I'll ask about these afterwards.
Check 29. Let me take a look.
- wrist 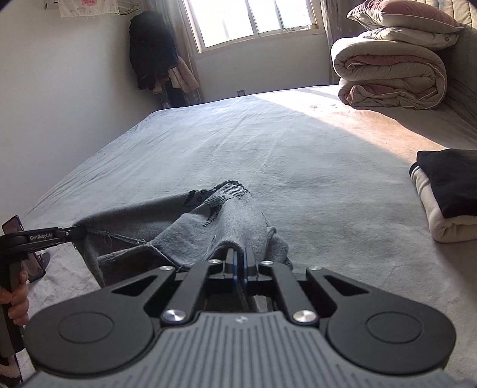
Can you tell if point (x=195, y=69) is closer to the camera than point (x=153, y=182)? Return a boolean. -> False
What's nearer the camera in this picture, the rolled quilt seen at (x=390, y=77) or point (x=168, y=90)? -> The rolled quilt seen at (x=390, y=77).
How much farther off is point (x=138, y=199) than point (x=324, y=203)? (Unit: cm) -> 17.3 cm.
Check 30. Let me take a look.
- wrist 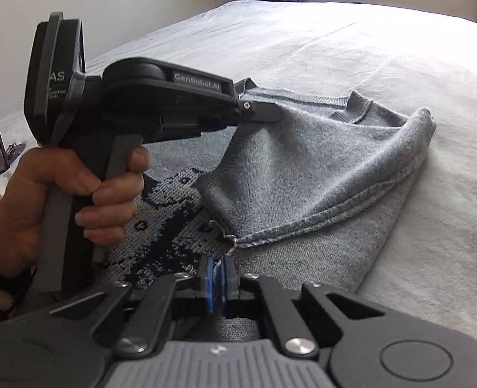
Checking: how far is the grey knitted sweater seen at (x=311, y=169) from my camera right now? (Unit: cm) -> 21.5 cm.
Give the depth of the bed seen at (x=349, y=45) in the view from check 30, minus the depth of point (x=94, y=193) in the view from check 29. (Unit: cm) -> -17.2 cm.
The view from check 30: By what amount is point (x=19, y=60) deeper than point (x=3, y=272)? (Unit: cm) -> 97.7 cm.
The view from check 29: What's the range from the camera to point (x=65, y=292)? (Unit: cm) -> 29.6 cm.
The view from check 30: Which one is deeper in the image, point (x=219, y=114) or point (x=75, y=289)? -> Point (x=219, y=114).
